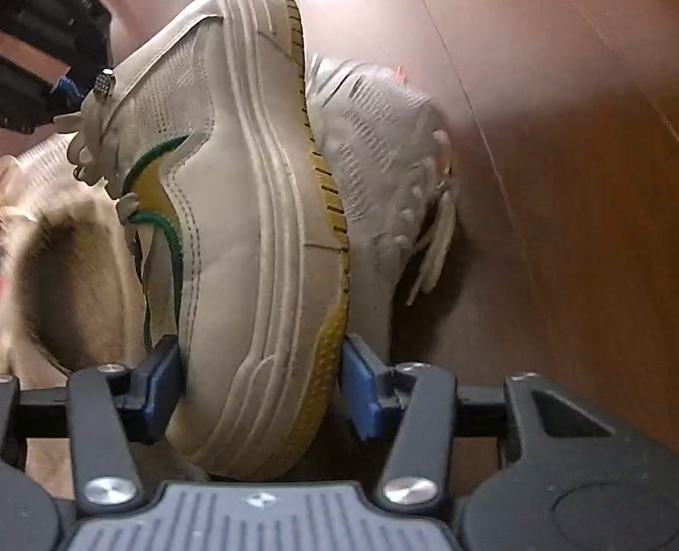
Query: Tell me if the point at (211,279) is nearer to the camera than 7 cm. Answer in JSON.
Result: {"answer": false}
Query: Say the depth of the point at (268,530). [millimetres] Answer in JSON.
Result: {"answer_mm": 54}
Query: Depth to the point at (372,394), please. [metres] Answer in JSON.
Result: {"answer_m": 0.103}
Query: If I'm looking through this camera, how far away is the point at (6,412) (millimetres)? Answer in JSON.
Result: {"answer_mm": 70}
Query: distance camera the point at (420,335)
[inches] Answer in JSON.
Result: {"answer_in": 11.2}
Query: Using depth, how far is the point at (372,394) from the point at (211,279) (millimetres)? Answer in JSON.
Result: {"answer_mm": 51}
